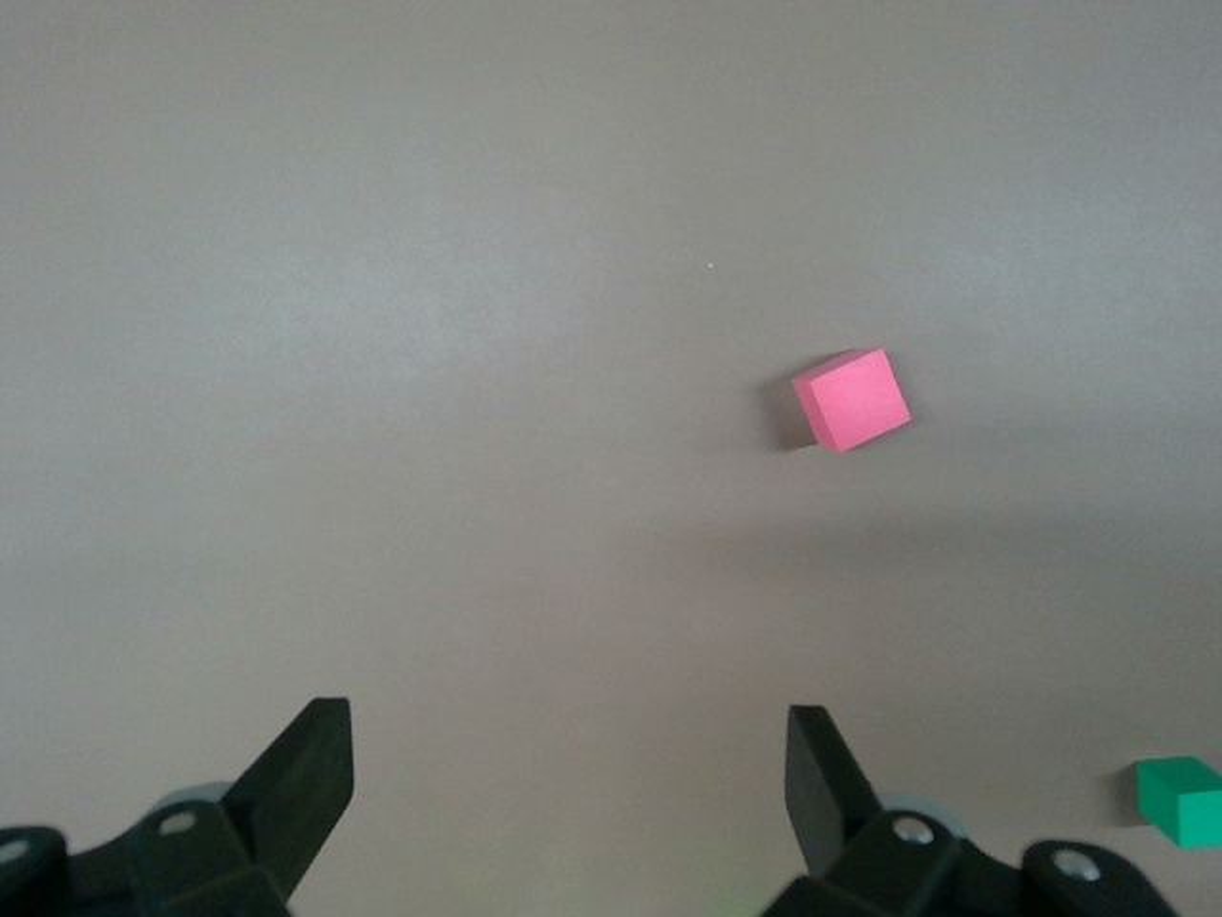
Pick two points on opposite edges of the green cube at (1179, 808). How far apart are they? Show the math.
Actual size ≈ 7.3 cm
Endpoints: (1179, 757), (1179, 845)
Apparent size = 845 - 757 = 88 px
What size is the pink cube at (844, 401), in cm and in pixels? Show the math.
Actual size ≈ 6.9 cm
Endpoints: (807, 418), (895, 380)
Apparent size = sqrt((895 - 807)^2 + (418 - 380)^2) = 96 px
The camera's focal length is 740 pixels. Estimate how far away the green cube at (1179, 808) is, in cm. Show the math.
Distance = focal length * actual size / apparent size = 740 * 7.3 / 88 = 61.4 cm
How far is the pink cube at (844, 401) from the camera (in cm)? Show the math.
Distance = focal length * actual size / apparent size = 740 * 6.9 / 96 = 53.2 cm
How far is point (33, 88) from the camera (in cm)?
58.1
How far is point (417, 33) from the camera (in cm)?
57.1
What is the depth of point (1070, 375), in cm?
60.2
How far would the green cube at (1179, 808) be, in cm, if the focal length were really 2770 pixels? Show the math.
Distance = focal length * actual size / apparent size = 2770 * 7.3 / 88 = 229.8 cm
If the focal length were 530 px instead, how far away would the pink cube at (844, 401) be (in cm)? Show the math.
Distance = focal length * actual size / apparent size = 530 * 6.9 / 96 = 38.1 cm
